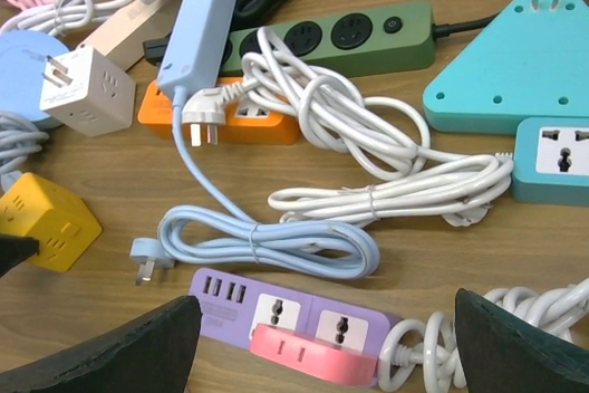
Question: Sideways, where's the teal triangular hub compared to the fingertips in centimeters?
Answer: 14.6 right

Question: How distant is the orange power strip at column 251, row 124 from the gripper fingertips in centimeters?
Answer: 26.0

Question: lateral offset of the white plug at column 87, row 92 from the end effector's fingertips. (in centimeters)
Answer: 23.0 left

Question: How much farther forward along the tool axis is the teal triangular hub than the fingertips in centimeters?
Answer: 21.0

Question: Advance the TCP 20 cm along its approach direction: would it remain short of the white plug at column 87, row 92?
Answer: yep

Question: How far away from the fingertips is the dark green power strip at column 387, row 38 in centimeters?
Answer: 28.1

